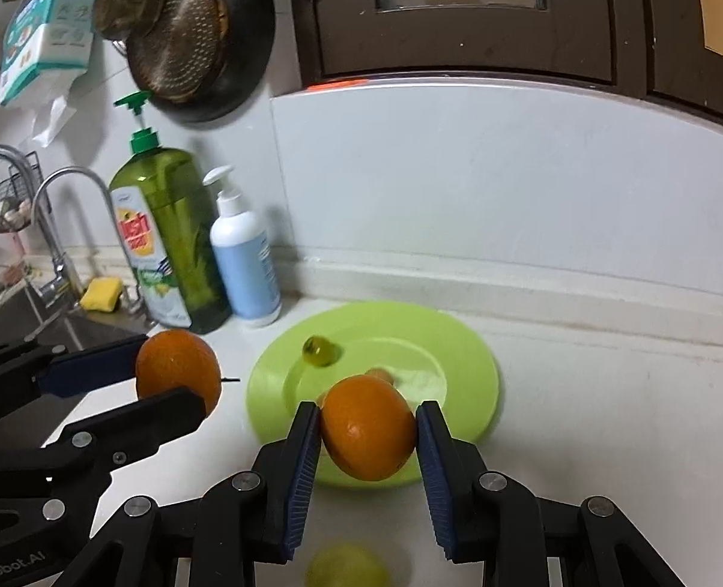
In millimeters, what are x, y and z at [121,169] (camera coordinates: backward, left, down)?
(-338, 270, -143)

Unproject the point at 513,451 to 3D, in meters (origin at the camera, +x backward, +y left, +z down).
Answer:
(-0.255, -0.120, 0.123)

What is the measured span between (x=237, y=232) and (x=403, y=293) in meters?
0.197

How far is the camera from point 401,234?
1.335 ft

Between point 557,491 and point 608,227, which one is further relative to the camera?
point 608,227

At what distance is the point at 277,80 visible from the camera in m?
0.363

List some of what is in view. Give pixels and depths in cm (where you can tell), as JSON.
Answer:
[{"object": "white pump bottle", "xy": [245, 265], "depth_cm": 38.2}, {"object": "green plate", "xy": [457, 355], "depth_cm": 33.6}, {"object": "sink", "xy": [20, 332]}, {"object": "green dish-soap bottle", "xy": [163, 241], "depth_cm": 35.7}, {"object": "white counter", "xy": [632, 410], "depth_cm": 26.2}, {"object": "small round yellow-green fruit", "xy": [319, 350], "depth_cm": 34.4}]

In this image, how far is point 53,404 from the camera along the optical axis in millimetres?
344

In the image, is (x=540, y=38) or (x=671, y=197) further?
(x=540, y=38)

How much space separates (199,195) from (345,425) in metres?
0.356

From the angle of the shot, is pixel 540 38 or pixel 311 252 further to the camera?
pixel 311 252

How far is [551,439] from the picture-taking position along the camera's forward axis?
257 millimetres

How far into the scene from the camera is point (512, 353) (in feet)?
1.143

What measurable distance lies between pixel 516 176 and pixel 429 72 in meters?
0.153

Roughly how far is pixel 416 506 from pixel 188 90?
45.8cm

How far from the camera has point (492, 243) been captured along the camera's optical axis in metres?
0.375

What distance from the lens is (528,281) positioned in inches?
14.71

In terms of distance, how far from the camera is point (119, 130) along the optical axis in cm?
44.7
